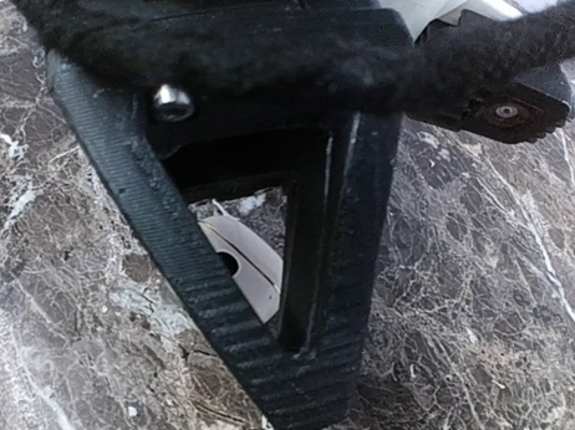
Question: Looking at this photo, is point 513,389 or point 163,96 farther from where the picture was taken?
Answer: point 513,389

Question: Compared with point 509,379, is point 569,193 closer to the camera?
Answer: no

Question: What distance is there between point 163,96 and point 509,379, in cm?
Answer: 20.9

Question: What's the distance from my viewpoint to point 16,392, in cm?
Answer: 14.6

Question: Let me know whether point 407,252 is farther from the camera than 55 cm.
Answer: no

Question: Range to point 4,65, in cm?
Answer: 25.6

